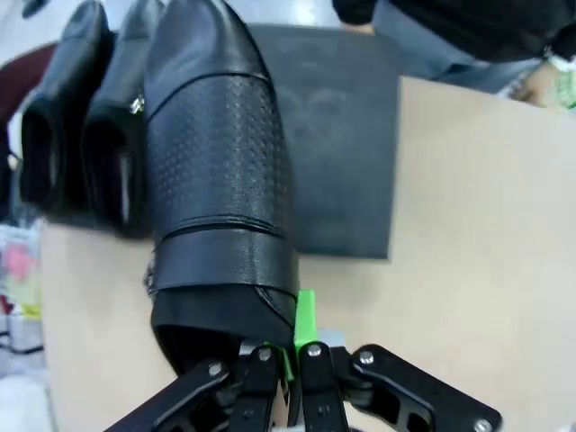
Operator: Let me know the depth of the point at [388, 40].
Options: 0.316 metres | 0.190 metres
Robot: 0.316 metres
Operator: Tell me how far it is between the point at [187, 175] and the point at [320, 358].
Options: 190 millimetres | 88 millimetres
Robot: 88 millimetres
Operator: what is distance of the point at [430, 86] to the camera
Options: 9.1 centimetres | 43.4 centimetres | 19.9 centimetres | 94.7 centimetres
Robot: 43.4 centimetres
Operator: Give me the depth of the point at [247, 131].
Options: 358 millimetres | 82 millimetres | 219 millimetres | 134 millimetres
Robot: 134 millimetres
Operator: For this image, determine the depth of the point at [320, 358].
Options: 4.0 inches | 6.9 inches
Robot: 4.0 inches
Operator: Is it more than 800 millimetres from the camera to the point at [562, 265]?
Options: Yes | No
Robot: No
